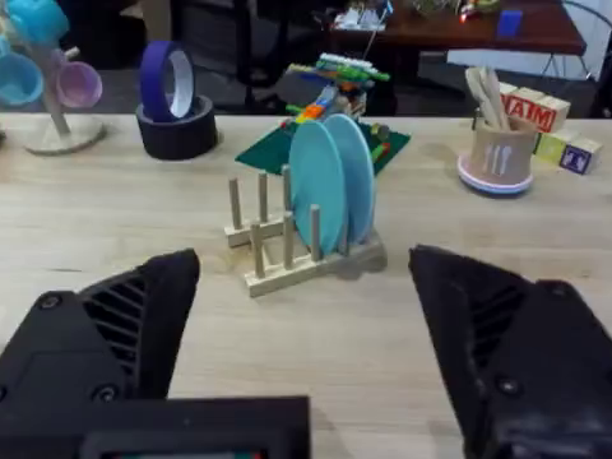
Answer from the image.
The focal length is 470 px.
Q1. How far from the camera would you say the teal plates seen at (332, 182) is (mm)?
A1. 361

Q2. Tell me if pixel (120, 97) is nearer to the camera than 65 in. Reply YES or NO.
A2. NO

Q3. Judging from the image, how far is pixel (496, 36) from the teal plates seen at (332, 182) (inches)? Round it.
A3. 43

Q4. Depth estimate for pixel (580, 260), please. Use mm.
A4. 420

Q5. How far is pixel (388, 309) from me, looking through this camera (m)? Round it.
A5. 0.38

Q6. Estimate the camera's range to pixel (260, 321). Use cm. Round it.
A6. 37

